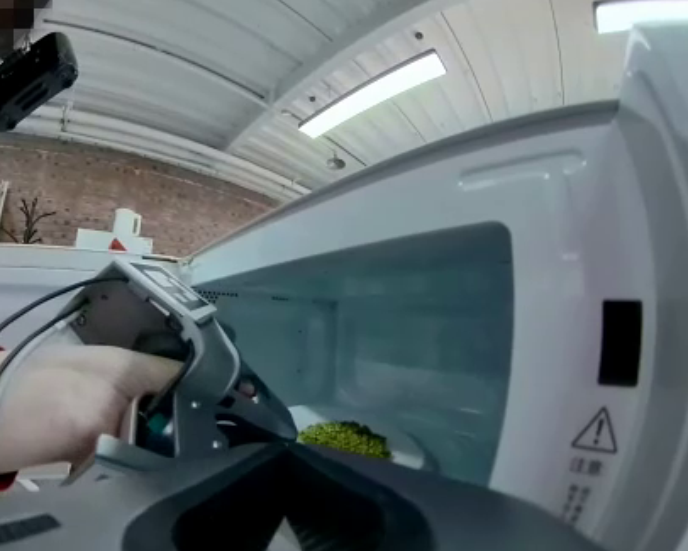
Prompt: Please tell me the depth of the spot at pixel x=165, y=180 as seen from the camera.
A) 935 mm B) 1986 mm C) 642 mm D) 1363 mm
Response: B

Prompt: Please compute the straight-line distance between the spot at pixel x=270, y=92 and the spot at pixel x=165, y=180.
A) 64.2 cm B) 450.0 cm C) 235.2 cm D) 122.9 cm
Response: D

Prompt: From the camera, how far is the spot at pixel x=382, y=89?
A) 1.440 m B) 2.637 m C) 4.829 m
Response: A

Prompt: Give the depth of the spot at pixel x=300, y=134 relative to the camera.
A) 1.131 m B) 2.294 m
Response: B

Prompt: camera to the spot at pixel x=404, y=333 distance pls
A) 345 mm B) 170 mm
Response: A

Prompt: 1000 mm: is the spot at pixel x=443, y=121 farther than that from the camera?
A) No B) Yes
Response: B

